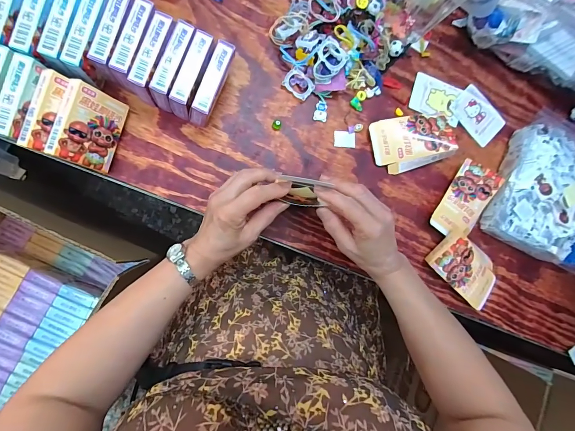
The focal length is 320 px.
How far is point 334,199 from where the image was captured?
14.25 inches

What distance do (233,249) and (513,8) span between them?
0.545 meters

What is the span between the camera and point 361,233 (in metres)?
0.357

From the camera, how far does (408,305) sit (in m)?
0.379

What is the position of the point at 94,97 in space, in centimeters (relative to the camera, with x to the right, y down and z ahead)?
(-22.7, -13.9, 37.8)

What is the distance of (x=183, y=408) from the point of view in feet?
0.704

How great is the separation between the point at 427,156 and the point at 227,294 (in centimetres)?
35.3

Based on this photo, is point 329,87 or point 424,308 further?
point 329,87

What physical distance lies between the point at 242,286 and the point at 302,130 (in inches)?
9.46

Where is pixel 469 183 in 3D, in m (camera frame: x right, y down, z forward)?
(0.278, -0.049, 0.491)

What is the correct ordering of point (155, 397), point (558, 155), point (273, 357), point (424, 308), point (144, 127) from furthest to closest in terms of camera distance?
point (558, 155) → point (144, 127) → point (424, 308) → point (273, 357) → point (155, 397)

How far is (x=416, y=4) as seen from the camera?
1.637ft

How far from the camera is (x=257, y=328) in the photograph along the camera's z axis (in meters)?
0.357

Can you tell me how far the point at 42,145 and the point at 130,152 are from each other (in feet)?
0.310

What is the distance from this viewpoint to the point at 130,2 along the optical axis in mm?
375

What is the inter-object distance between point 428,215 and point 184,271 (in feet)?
1.205

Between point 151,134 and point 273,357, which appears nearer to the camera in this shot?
point 273,357

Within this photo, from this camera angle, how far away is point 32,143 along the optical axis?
0.356 m

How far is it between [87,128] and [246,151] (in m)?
0.194

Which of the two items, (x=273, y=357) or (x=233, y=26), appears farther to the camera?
(x=233, y=26)

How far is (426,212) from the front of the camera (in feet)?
1.638

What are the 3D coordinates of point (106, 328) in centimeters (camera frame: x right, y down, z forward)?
(-18.0, 11.2, 31.9)

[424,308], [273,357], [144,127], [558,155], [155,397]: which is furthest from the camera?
[558,155]
